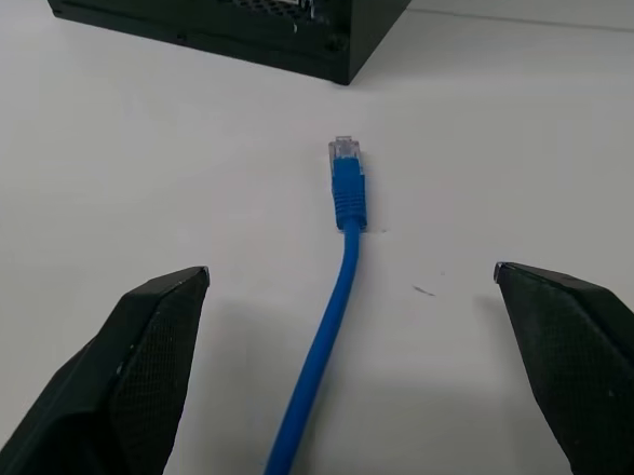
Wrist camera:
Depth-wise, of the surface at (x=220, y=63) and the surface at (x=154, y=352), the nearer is the surface at (x=154, y=352).
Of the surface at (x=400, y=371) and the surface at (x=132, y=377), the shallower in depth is the surface at (x=132, y=377).
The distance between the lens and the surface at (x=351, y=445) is 95 millimeters.
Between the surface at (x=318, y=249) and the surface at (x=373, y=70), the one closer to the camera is the surface at (x=318, y=249).
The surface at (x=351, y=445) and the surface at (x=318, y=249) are 56 millimeters apart.
